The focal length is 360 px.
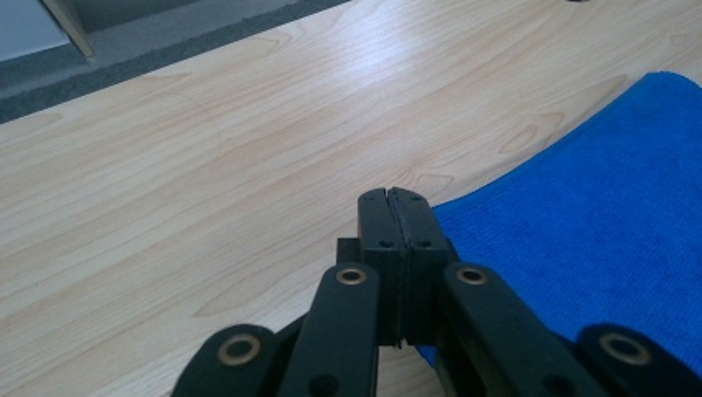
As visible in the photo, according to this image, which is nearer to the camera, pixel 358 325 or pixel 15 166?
pixel 358 325

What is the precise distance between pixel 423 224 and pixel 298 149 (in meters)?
0.142

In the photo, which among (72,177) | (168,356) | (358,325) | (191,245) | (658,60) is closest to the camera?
(358,325)

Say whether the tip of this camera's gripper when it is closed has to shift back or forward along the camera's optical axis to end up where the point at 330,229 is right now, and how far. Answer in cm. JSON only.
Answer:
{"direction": "forward", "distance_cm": 8.1}

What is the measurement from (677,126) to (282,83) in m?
0.262

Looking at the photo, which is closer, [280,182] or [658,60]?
[280,182]

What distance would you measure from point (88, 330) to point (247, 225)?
86mm

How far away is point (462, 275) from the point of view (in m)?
0.076

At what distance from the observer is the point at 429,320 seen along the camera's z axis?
84 mm

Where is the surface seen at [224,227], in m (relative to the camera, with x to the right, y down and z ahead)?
(-0.069, 0.016, 0.194)

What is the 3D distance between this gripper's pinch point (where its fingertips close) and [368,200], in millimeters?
12

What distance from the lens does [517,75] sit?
0.859 feet

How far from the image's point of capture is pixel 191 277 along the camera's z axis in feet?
0.590

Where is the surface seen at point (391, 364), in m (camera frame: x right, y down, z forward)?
(0.018, 0.074, 0.160)

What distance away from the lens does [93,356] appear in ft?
0.525

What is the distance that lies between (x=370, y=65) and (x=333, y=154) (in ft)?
0.287

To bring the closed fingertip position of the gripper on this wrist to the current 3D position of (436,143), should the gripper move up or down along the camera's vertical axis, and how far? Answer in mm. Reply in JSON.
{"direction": "up", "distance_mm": 43}

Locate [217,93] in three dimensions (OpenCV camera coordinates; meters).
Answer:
(-0.092, -0.073, 0.247)

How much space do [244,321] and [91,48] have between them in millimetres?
1365

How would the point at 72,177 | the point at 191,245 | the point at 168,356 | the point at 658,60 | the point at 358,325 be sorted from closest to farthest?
the point at 358,325 → the point at 168,356 → the point at 191,245 → the point at 72,177 → the point at 658,60

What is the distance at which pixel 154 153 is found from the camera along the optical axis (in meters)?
0.220

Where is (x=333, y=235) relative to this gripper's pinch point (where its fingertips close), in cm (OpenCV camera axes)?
(-1.9, 1.2, 7.9)

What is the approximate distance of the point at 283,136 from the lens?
22.8 cm

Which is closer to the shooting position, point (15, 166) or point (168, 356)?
point (168, 356)

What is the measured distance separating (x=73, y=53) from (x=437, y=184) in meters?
1.350

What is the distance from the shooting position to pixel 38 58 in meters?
1.060

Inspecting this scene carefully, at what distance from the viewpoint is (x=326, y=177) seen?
212 millimetres
